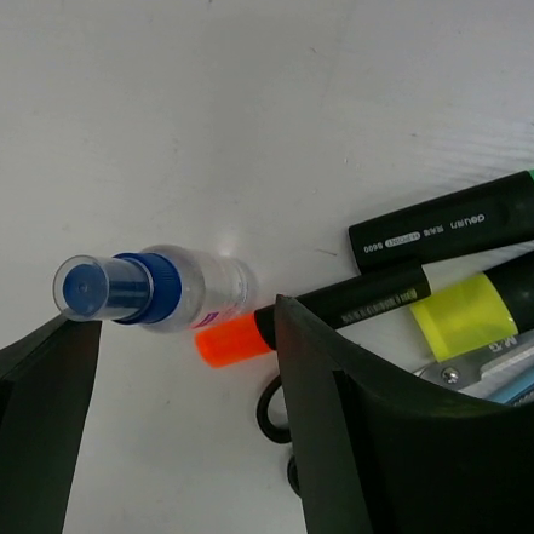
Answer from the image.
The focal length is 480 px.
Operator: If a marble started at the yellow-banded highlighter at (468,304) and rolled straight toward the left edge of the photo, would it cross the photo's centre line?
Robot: yes
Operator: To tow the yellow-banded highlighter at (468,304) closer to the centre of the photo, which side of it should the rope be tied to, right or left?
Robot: left
